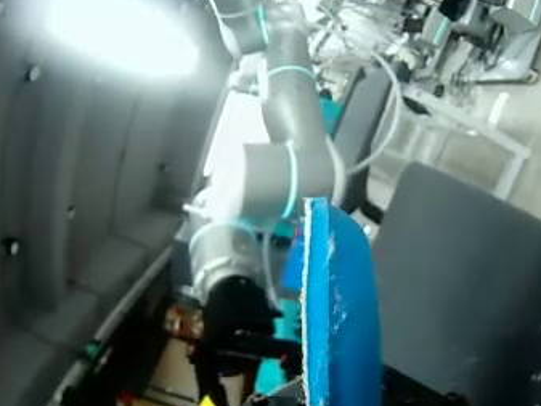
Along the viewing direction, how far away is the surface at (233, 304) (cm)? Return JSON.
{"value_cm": 37.1}
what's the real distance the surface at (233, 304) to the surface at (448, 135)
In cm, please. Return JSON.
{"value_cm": 201.7}
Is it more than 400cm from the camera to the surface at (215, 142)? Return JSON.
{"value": true}
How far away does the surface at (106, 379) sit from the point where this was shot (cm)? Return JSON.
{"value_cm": 352.2}
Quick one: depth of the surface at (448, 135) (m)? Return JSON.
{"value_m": 1.926}
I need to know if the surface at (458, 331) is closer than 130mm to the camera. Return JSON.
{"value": false}
